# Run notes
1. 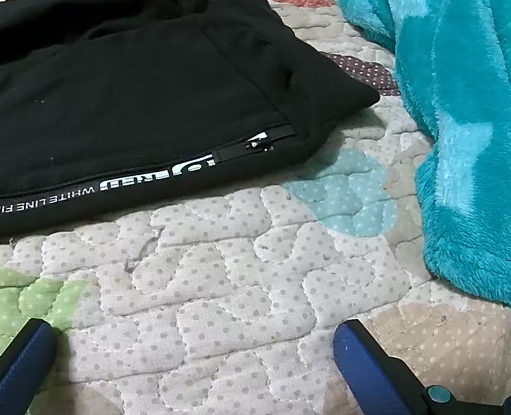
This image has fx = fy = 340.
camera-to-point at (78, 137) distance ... 0.148 m
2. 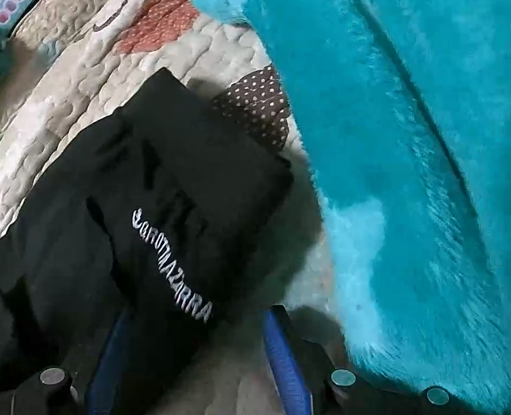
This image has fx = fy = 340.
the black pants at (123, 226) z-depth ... 0.152 m
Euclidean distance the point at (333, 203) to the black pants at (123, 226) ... 0.106 m
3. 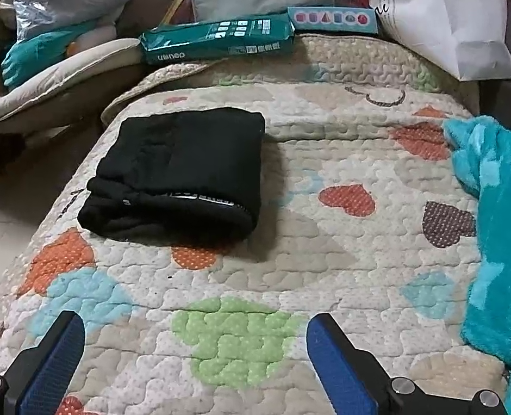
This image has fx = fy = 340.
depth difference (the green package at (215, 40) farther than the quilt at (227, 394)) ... 0.431 m
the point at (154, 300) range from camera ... 0.260 m
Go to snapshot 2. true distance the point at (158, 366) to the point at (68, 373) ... 0.067 m
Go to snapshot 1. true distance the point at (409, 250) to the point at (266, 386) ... 0.088 m
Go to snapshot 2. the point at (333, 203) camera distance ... 0.090 m
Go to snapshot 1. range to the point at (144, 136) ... 0.153 m
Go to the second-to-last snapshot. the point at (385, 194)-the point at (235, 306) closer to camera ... the point at (385, 194)
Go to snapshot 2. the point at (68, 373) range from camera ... 0.067 m
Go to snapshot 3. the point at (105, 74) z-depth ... 0.626 m
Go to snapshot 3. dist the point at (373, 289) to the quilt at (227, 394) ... 0.152 m
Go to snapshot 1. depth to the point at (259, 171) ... 0.150 m
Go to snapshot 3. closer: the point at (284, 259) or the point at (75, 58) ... the point at (284, 259)
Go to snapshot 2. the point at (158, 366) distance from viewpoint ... 0.129 m
